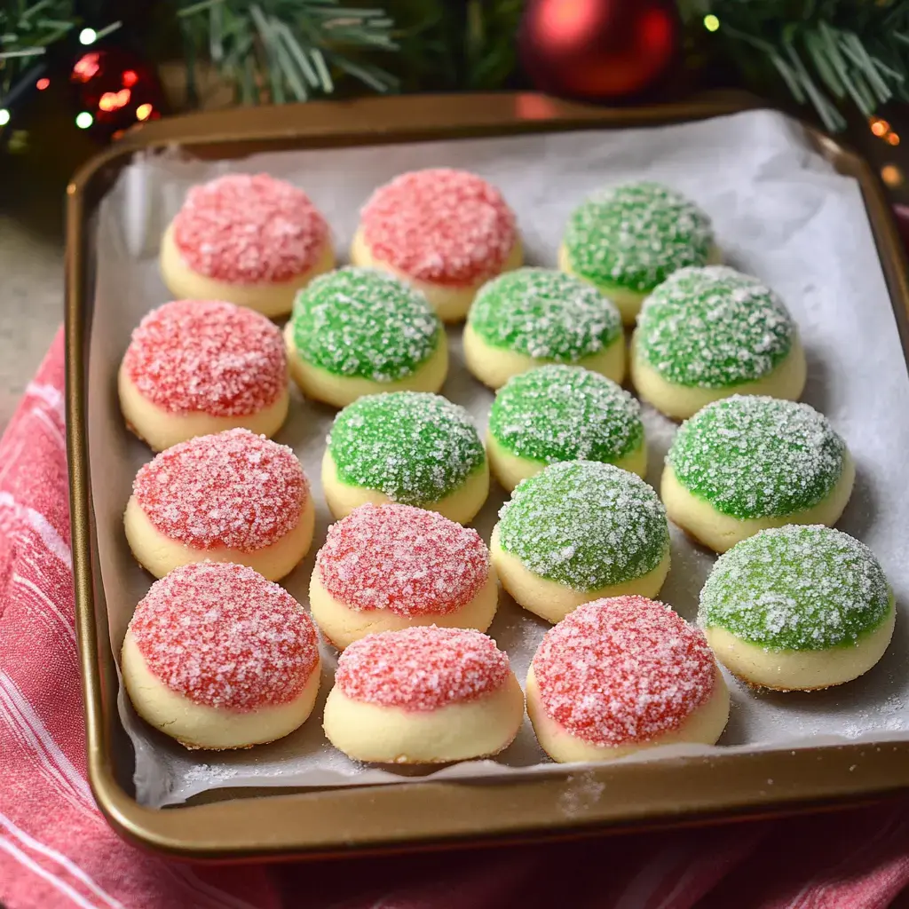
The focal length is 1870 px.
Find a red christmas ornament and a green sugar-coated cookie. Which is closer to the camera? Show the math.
Red christmas ornament: at (115, 89), depth ~ 56.9 cm
Green sugar-coated cookie: at (796, 590), depth ~ 44.1 cm
Compare the depths: 44.1 < 56.9
Answer: green sugar-coated cookie
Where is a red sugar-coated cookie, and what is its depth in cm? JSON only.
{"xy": [225, 636], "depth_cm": 43.1}
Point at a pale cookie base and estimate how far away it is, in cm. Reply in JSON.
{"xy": [584, 750], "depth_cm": 42.3}
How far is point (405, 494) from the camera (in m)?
0.475
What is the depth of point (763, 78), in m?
0.592
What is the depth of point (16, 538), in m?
0.491
